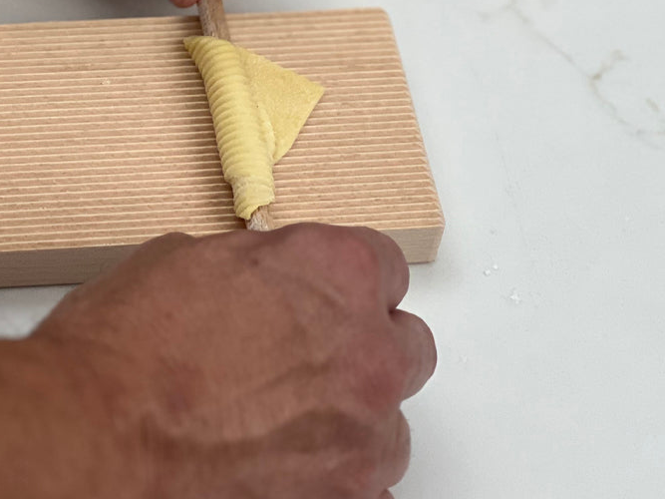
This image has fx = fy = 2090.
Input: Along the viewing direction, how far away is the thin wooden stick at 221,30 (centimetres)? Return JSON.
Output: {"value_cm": 57.8}
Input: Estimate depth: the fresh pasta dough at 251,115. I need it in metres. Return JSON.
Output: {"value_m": 0.553}
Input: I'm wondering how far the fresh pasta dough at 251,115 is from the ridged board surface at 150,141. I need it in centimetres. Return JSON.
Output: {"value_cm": 2.8}
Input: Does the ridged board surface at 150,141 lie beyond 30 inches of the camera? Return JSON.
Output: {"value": false}
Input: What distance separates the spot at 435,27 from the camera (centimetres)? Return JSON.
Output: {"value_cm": 62.4}
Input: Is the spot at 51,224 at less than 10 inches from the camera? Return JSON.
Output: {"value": false}
